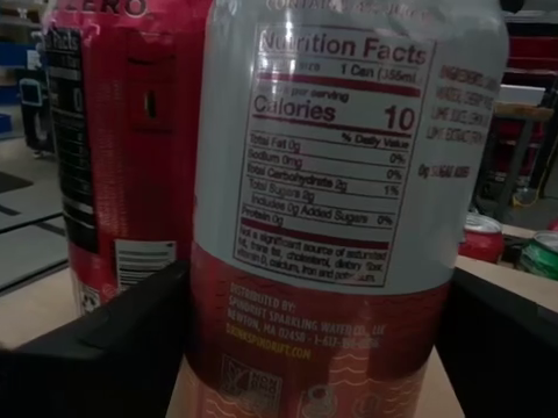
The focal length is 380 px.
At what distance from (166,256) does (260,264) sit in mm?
52

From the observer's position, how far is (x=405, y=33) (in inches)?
2.54

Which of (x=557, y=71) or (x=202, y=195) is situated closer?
(x=202, y=195)

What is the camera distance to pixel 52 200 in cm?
278.0

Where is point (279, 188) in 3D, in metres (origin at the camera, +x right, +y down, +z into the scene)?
(0.000, -0.004, 0.070)

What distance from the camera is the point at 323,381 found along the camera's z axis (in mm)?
78

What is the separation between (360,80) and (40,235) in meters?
2.647

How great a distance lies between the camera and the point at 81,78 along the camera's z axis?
97 millimetres

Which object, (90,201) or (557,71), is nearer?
(90,201)

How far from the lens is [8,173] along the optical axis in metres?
3.224

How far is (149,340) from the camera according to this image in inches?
2.85

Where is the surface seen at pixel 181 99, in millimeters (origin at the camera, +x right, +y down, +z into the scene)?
(-26, -29, 101)

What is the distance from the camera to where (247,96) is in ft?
0.233

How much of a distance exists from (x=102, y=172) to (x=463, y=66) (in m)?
0.092

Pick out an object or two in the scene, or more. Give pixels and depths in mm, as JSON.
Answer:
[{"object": "pink can", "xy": [342, 209], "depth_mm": 70}]

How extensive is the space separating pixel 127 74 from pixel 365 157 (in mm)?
66

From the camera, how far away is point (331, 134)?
0.220ft

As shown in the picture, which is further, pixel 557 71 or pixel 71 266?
pixel 557 71
